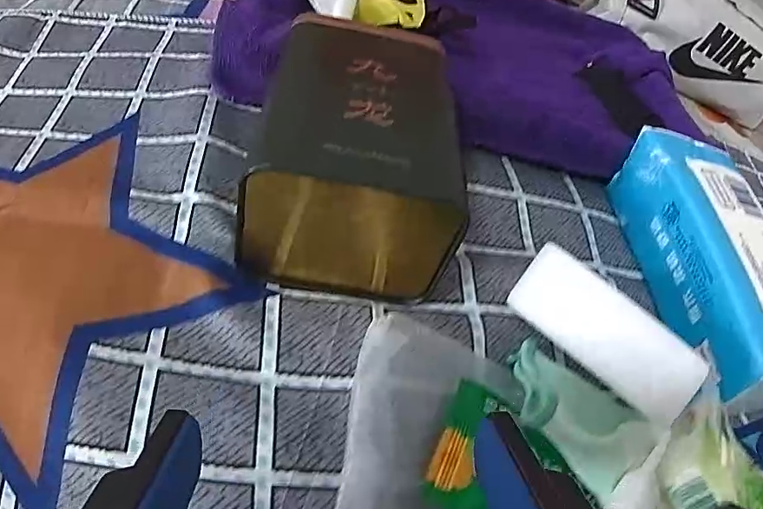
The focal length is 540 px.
Q: Can you see whether the grey Nike bag or the translucent pouch is farther from the camera?
A: grey Nike bag
Q: Give me the width of the dark tin tissue box, please. Answer in m. Number only.
A: 0.075
Q: Which is nearer to the camera, would you say: the purple towel or the orange star?
A: orange star
